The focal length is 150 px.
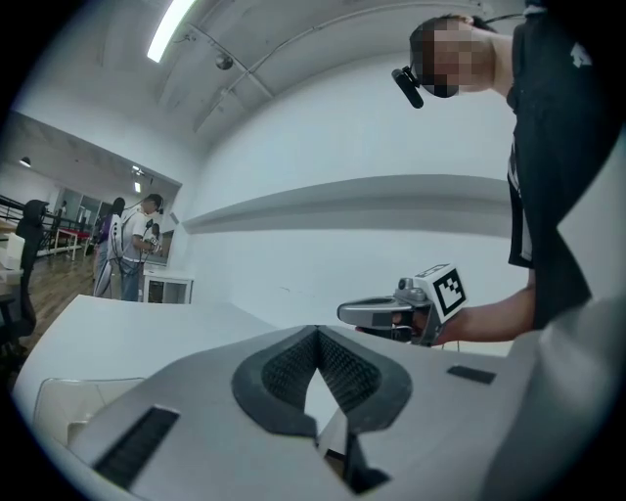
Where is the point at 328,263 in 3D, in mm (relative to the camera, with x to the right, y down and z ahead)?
(71, 69, 738)

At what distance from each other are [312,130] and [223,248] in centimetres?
127.8

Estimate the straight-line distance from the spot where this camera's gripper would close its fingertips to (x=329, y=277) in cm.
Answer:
61.9

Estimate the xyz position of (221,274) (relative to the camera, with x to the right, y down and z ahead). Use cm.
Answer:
(-87.5, 23.2, 125.4)

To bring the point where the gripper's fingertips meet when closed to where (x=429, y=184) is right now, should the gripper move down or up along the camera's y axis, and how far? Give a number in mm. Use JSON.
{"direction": "up", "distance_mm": 314}

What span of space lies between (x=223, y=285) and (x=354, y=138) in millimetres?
1485

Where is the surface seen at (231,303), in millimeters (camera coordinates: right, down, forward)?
(-683, 446, 1088)

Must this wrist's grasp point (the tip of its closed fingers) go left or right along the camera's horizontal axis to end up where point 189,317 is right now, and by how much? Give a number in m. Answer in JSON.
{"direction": "left", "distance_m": 0.749}

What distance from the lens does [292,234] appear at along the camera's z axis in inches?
35.09

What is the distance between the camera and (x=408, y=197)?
1.938 feet

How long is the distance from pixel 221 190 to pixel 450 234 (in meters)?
1.804

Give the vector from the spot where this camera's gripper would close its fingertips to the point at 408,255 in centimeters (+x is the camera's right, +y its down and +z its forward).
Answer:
(38.8, -2.9, 44.7)

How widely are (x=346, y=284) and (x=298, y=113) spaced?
4.569 ft

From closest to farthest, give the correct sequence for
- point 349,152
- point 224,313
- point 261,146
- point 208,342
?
1. point 208,342
2. point 349,152
3. point 224,313
4. point 261,146

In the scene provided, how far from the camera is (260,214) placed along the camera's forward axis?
110.4 centimetres

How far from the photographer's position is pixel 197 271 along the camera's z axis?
1.620 m

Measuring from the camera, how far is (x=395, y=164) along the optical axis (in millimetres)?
506

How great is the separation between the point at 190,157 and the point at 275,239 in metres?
3.017

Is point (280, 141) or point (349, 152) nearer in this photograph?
point (349, 152)

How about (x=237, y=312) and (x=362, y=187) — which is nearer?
(x=362, y=187)

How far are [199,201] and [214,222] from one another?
1.758 ft

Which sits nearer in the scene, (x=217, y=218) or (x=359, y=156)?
(x=359, y=156)

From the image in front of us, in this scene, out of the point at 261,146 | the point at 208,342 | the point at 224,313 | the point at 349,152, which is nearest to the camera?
the point at 208,342

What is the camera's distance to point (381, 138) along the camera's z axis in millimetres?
571

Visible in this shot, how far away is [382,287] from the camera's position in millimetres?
586

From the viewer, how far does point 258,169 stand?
1.008 m

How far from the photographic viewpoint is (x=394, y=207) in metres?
0.621
